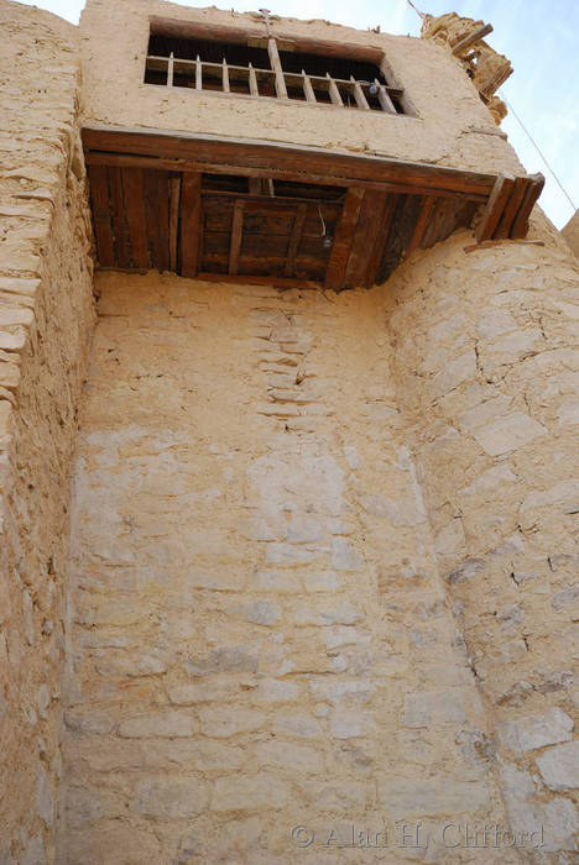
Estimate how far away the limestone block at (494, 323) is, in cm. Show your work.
Opposite edges: (477, 326), (517, 326)
Physical size ≈ 29.2 cm
Size in the image = 517 - 477 = 40 px
Focal length ≈ 650 px
Depth = focal length · physical size / size in the image = 650 · 29.2 / 40 = 474.5 cm
